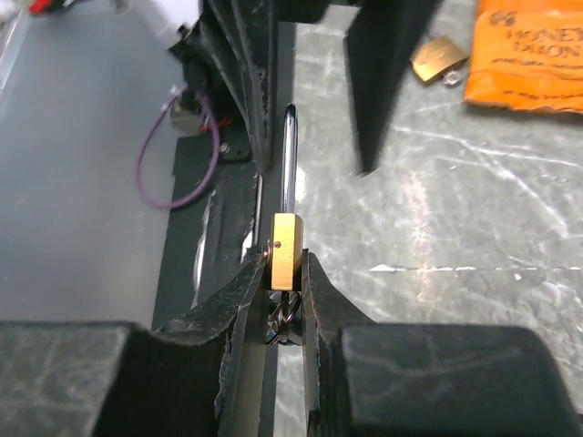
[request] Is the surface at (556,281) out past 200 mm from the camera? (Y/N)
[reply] Y
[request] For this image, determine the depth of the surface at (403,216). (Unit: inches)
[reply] 17 in
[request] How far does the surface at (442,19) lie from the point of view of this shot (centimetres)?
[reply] 52 cm
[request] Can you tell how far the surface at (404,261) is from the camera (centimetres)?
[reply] 40 cm
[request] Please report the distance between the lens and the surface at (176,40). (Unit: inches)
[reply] 15 in
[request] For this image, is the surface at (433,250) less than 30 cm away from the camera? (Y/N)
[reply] N
